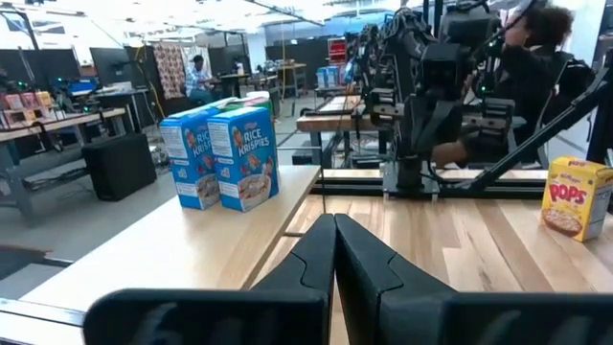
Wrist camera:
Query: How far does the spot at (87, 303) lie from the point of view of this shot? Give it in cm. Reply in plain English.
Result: Measured from the camera, the spot at (87, 303) is 25.5 cm away.
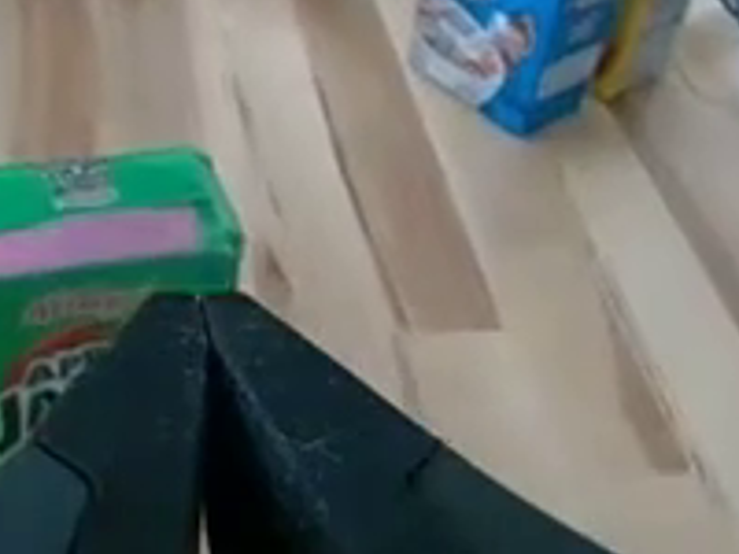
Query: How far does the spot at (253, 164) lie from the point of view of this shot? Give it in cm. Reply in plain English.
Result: Measured from the camera, the spot at (253, 164) is 51.7 cm away.
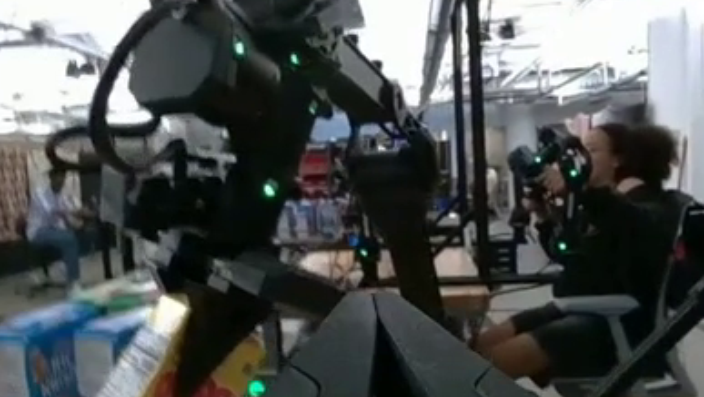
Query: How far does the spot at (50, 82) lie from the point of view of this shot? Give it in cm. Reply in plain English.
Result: Measured from the camera, the spot at (50, 82) is 531.5 cm away.
